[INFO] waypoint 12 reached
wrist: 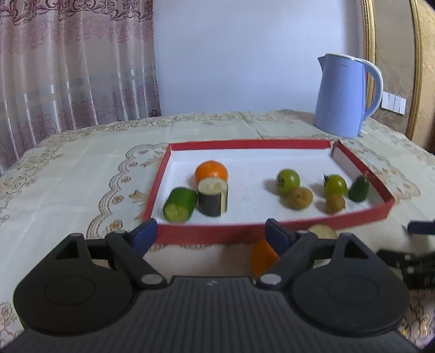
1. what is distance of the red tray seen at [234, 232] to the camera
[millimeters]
184 mm
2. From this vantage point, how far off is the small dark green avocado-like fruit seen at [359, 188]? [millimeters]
232 mm
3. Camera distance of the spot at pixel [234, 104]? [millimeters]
1162 mm
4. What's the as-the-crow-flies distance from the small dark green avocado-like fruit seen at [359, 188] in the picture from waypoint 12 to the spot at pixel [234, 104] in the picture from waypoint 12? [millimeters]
1028 mm
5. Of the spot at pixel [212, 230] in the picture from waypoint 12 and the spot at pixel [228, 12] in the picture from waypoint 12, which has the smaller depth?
the spot at pixel [212, 230] in the picture from waypoint 12
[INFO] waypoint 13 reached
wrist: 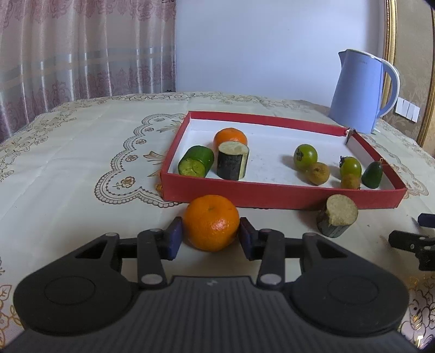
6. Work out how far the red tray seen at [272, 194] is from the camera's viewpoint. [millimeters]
181 mm
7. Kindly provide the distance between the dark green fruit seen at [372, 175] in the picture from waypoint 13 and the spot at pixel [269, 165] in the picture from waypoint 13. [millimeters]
159 mm
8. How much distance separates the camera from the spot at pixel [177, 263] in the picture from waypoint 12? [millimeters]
180 mm
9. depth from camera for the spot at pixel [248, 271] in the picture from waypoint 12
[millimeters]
169 mm
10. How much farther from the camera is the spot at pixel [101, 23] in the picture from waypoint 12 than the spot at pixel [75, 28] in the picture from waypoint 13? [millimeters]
140 mm
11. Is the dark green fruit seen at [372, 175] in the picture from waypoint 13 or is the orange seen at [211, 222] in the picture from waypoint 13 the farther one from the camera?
the dark green fruit
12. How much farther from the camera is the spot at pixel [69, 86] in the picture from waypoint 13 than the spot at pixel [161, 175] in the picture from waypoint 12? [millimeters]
360 mm
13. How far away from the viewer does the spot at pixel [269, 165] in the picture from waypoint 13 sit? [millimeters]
262 mm
